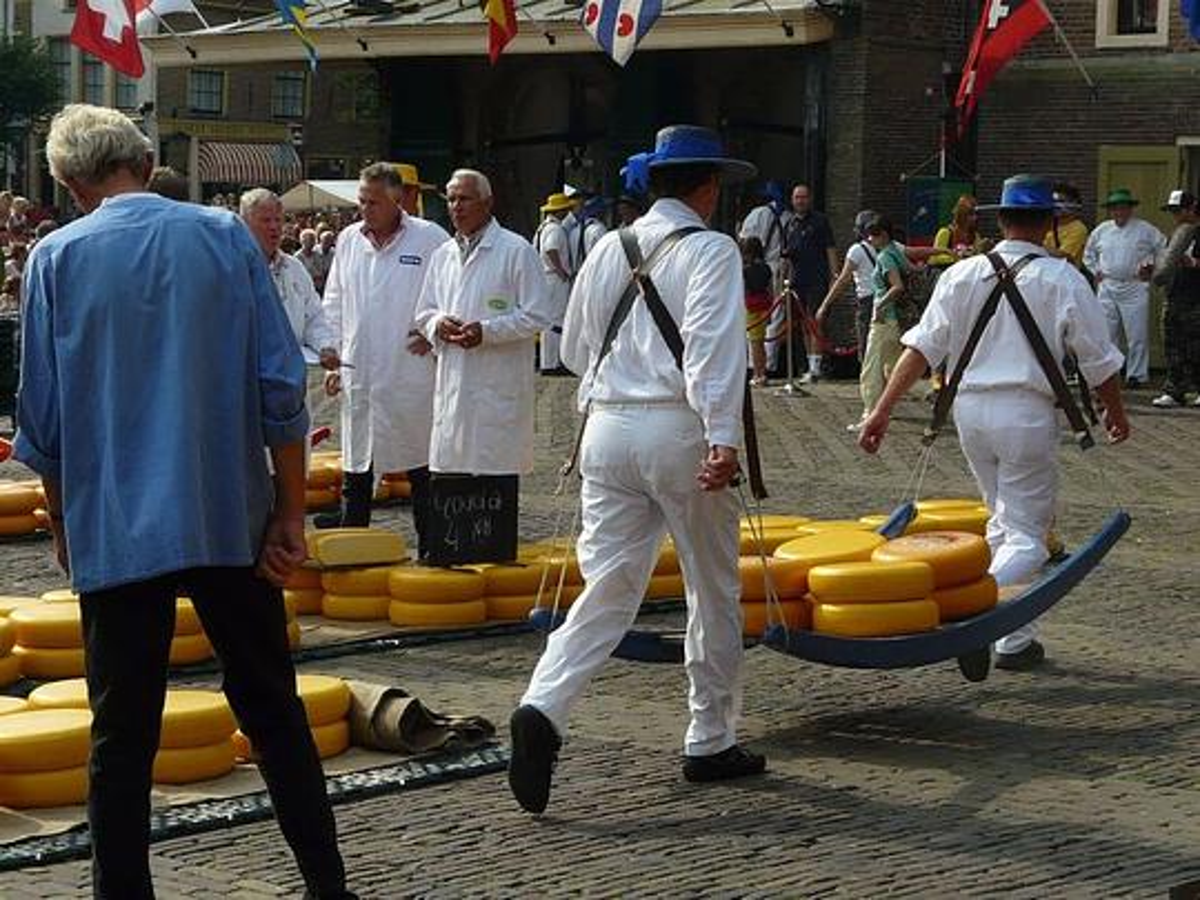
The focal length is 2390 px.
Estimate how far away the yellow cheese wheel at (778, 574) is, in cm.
838.3
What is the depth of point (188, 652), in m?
9.133
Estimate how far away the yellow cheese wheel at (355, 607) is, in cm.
1019.5
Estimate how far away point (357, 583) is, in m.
10.203
